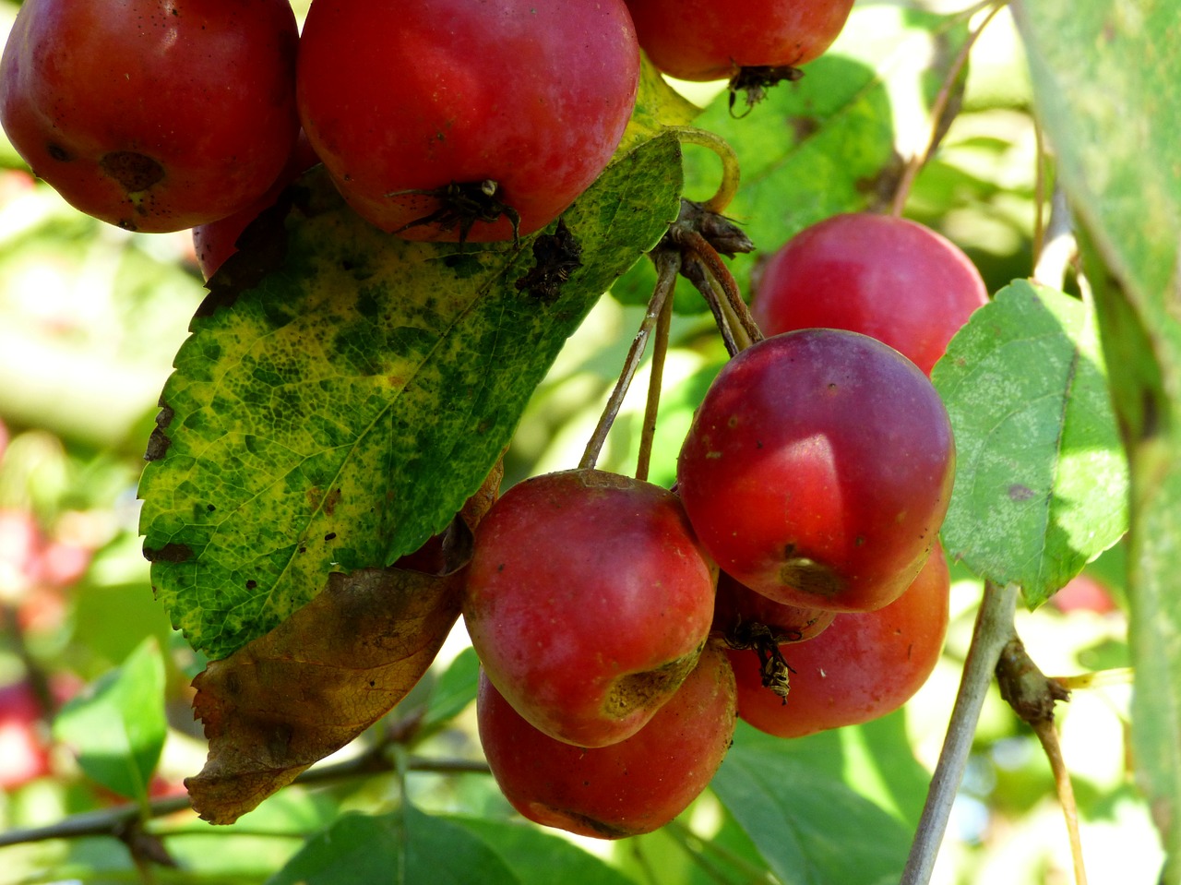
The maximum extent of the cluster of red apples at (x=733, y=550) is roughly 7.6 centimeters.
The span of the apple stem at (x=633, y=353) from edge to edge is 0.2 centimeters.
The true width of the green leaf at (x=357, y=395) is 3.8 centimeters.
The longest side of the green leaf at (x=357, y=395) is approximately 7.6 centimeters.
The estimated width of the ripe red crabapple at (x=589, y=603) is 2.9 centimeters.
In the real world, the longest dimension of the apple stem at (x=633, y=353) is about 2.7 centimeters.
